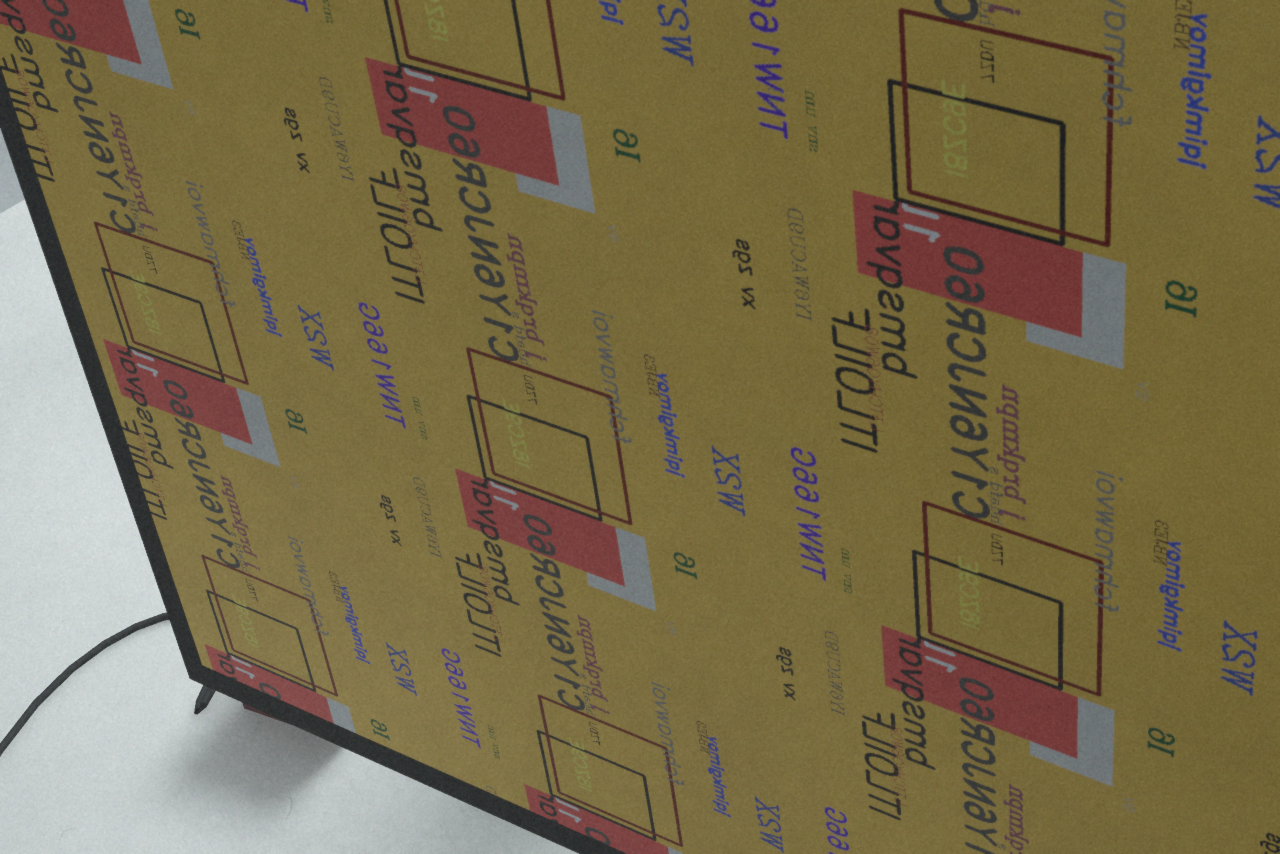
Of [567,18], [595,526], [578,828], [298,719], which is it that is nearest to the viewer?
[567,18]

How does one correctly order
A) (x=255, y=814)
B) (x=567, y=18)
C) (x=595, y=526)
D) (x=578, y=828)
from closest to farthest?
(x=567, y=18) < (x=595, y=526) < (x=578, y=828) < (x=255, y=814)

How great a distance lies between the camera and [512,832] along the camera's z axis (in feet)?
2.770

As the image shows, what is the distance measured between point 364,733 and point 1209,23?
1.253 feet

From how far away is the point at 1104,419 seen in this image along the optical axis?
0.447 meters

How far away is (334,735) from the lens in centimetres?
69.9

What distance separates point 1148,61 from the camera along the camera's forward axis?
0.391 metres

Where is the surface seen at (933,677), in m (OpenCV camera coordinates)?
(0.064, 0.055, 0.523)

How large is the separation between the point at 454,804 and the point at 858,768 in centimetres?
32.4

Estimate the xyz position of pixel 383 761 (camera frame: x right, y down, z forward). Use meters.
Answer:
(-0.074, 0.097, 0.692)

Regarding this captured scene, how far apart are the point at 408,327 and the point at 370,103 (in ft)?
0.206

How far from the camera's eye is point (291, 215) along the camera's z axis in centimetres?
55.1

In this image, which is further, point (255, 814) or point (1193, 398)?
point (255, 814)

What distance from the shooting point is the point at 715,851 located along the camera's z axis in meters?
0.619

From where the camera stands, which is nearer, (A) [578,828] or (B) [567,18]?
(B) [567,18]

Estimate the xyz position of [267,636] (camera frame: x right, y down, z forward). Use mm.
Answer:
(-106, 60, 683)

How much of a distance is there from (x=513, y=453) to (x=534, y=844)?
313 mm

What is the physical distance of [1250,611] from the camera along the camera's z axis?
456 millimetres

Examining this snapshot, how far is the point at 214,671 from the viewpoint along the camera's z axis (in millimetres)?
717

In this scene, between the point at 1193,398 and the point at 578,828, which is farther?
the point at 578,828

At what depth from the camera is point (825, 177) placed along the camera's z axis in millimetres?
448

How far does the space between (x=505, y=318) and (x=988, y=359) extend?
0.403 ft

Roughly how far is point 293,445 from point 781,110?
0.699ft
